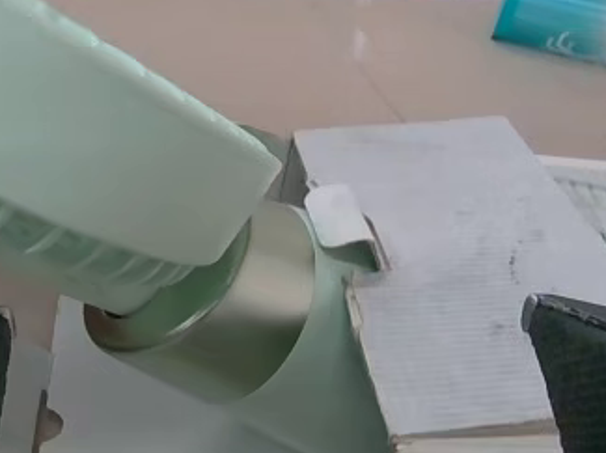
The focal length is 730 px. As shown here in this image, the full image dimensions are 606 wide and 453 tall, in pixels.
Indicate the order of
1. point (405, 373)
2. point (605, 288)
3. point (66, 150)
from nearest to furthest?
point (66, 150) → point (405, 373) → point (605, 288)

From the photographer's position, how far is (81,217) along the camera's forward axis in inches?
3.91

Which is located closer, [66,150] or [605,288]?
[66,150]

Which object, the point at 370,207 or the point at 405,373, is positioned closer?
the point at 405,373

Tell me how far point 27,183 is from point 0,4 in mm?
23

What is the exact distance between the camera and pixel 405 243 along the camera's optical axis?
213 millimetres

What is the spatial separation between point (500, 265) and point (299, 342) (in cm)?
6.3

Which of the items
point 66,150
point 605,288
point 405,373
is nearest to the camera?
point 66,150

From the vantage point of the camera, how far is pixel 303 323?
187 mm

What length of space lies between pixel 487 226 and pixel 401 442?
0.302 ft

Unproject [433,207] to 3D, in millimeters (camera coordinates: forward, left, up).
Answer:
(230, -39, 5)

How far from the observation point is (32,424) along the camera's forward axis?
0.234 m

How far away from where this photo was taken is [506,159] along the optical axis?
26.2cm

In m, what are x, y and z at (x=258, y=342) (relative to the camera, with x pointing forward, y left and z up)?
(0.181, 0.011, -0.029)

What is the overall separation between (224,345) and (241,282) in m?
0.016

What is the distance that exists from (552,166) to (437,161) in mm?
53

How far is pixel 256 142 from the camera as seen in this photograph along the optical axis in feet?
0.393

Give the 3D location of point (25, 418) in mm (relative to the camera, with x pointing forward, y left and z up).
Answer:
(236, 94, -66)

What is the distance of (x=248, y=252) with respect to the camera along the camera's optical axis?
7.11 inches

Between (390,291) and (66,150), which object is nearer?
(66,150)

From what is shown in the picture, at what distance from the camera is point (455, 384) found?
0.558ft

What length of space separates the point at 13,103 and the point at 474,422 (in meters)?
0.119

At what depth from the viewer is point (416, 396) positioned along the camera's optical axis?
165 mm
